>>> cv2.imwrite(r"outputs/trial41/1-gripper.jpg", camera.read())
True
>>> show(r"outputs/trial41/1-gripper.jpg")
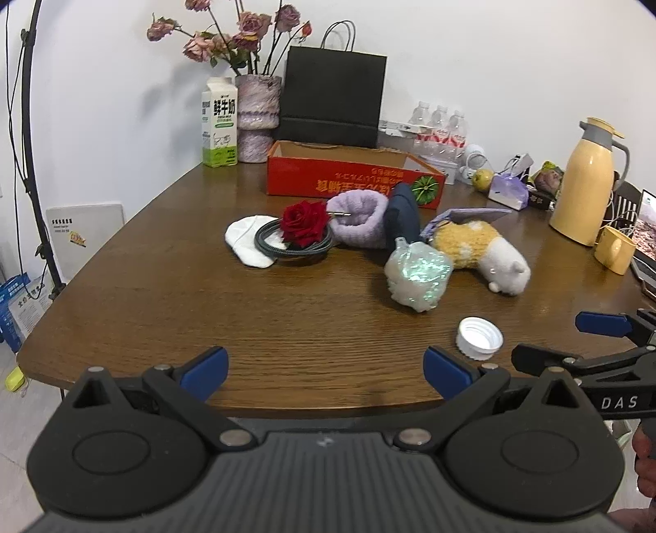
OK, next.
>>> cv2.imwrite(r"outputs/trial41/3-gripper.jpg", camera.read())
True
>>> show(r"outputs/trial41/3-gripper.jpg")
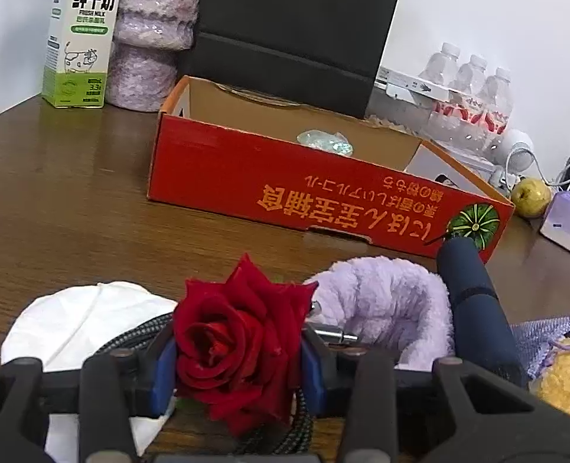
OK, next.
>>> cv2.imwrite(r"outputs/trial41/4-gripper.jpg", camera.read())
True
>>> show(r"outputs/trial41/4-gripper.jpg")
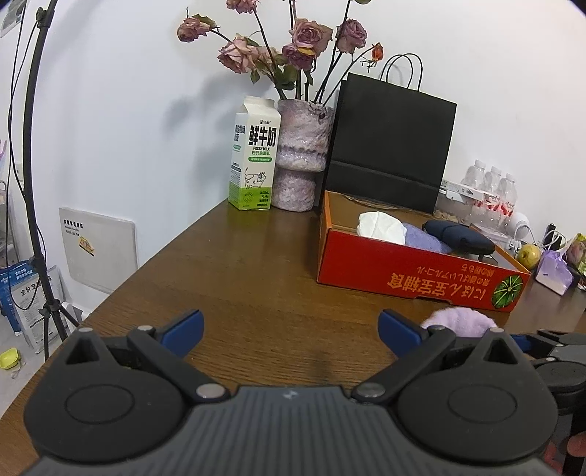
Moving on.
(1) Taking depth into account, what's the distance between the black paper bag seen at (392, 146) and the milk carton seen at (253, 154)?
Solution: Around 291 mm.
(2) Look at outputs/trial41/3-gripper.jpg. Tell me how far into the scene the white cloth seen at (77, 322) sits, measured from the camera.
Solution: Around 170 mm.
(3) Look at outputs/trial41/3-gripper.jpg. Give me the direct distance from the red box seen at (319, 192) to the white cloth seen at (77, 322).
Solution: Around 224 mm.
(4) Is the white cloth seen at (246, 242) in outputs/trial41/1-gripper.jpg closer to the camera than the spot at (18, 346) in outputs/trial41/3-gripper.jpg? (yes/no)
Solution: No.
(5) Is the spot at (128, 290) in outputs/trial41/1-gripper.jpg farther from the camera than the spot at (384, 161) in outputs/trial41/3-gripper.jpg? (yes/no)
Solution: No.
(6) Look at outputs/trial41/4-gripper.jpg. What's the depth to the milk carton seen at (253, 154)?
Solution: Around 514 mm.
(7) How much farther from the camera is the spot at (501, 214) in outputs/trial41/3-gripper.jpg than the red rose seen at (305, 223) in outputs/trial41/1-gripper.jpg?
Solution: 54 mm.
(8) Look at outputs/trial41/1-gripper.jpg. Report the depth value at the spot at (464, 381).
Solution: Around 98 mm.
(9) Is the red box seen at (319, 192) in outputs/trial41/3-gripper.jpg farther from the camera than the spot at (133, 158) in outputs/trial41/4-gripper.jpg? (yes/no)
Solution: No.
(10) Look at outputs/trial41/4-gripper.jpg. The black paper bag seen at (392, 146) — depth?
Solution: Around 528 mm.
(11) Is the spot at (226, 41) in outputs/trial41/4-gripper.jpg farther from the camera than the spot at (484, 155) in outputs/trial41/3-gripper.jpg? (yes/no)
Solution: No.
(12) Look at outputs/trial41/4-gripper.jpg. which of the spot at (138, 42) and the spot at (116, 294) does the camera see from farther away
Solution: The spot at (138, 42).
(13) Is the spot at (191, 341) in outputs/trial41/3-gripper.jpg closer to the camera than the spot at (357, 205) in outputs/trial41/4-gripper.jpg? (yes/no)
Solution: Yes.
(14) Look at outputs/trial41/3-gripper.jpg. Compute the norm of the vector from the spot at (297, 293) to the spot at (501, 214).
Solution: Around 321 mm.
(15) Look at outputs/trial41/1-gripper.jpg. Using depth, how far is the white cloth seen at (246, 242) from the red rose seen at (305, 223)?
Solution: Around 68 mm.
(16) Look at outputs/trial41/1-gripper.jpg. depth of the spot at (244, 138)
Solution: Around 733 mm.
